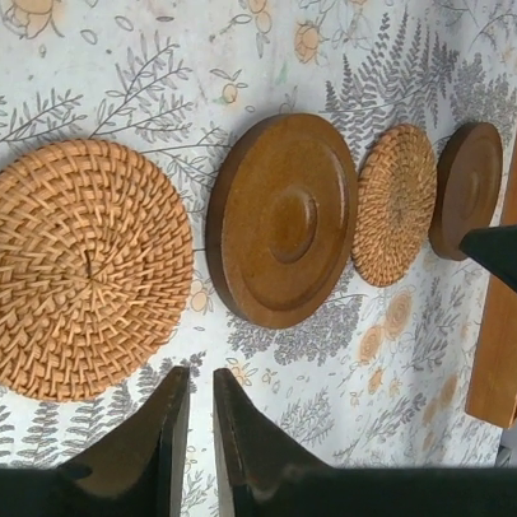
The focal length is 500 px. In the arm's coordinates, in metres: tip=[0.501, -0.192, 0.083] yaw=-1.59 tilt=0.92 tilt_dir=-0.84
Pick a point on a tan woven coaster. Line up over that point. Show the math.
Tan woven coaster: at (70, 273)
Going straight down, the gripper lands at: (91, 326)
Gap right in the picture ≈ -0.006 m
Gap up in the picture ≈ 0.022 m
Picture right, in the arm's axes = (cos(yaw), sin(yaw)) = (cos(-1.59), sin(-1.59)) = (-0.019, -1.000)
Picture up, in the arm's axes = (-sin(yaw), cos(yaw)) = (1.000, -0.019)
Move = gap right × picture right + gap up × picture up = -0.006 × (-0.019, -1.000) + 0.022 × (1.000, -0.019) = (0.022, 0.006) m
Target = tip + move = (0.501, -0.192) + (0.022, 0.006) = (0.523, -0.186) m
Distance to move = √(0.022² + 0.006²) = 0.023 m
Lined up before moving (within 0.02 m)? 0.023 ≥ 0.02, so no
